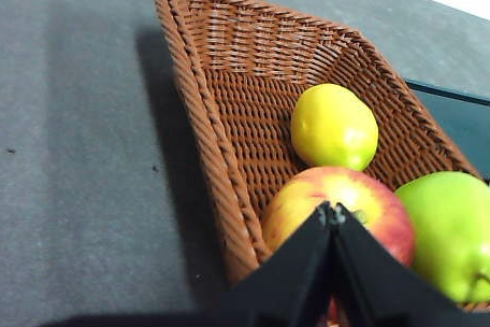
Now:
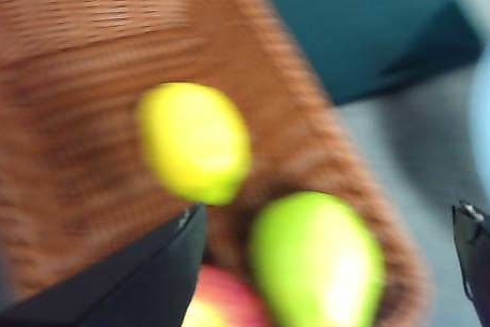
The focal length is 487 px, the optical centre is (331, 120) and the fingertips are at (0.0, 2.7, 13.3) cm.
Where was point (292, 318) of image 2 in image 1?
[439, 246]
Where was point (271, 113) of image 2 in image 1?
[390, 134]
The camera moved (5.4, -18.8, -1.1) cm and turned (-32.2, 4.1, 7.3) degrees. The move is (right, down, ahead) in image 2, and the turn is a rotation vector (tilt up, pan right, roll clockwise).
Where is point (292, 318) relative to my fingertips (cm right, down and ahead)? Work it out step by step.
Same point in image 1: (439, 246)
Lens distortion: small
Without the rotation = (439, 246) rotated by (32.2, -4.1, -7.3) degrees = (401, -48)
Shift in y = -48 - 318 = -366 px
Pixels from centre = -48 - 120 = -168 px
Depth = (focal length × move down - pixels from centre × move ahead) / shift = (487 × (-18.8) - (-168) × (-1.1)) / (-366) = (-9155.6 - 184.8) / (-366) = -9340.4 / (-366) = 25.5 cm
Right of the camera = (x - centre x) × depth / focal length = (292 - 331) × 25.5 / 487 = -2.0 cm
Down from the camera = (y - centre y) × depth / focal length = (318 - 120) × 25.5 / 487 = 10.4 cm
From the fingertips = (right, down, depth) - fingertips = (-2.0, 10.4, 25.5) - (0.0, 2.7, 13.3) = (-2.0, 7.7, 12.2) cm
Between the fingers? no
